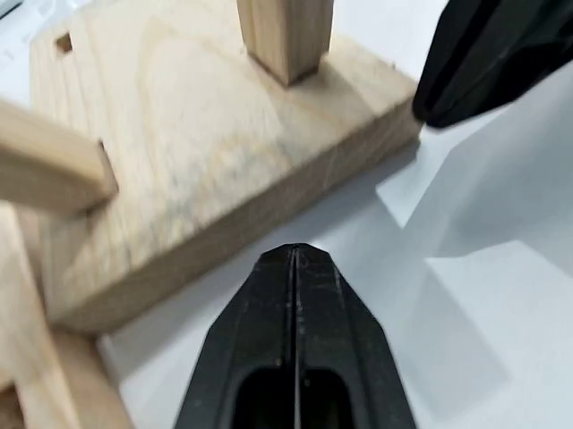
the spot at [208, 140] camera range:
10 centimeters
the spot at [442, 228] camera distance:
9 centimeters
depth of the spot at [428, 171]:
10 centimeters
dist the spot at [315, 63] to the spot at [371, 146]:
4 centimeters
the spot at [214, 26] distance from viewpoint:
12 centimeters
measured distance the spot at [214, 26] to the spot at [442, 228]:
13 centimeters
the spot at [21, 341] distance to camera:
8 centimeters
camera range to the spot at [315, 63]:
10 centimeters
